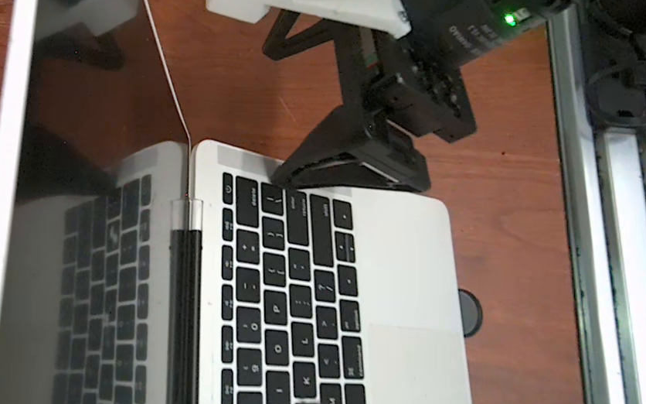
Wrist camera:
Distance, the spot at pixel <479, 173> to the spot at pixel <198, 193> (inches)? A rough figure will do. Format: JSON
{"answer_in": 10}

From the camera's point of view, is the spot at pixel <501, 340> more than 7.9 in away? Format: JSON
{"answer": true}

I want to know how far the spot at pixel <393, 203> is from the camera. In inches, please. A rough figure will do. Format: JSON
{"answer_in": 14}

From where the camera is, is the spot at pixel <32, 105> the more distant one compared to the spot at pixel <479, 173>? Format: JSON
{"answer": false}

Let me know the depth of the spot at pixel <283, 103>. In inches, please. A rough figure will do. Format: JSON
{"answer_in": 17}

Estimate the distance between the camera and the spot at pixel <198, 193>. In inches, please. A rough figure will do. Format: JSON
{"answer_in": 10}

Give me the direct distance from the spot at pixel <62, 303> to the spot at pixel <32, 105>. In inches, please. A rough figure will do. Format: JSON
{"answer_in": 1}

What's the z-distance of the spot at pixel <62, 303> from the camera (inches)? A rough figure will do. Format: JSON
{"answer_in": 3}

